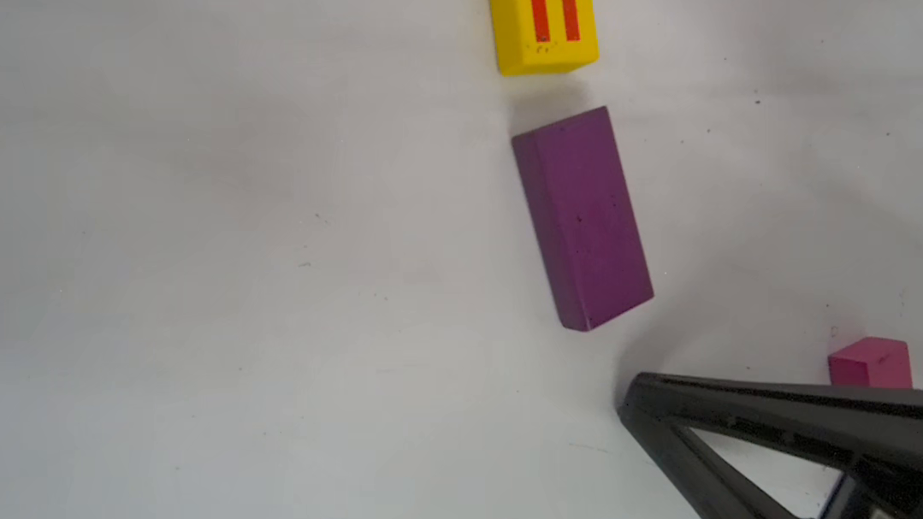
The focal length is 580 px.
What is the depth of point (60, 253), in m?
0.133
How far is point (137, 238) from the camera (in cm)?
13.9
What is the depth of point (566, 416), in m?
0.186
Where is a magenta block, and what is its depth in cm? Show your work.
Pixel: (870, 362)
Opposite edges: (827, 360), (910, 364)
Span in pixels = sqrt((910 - 827)**2 + (364 - 360)**2) = 83 px
Real span ~ 3.2 cm
Depth = focal length * real span / span in pixels = 580 * 3.2 / 83 = 22.4 cm
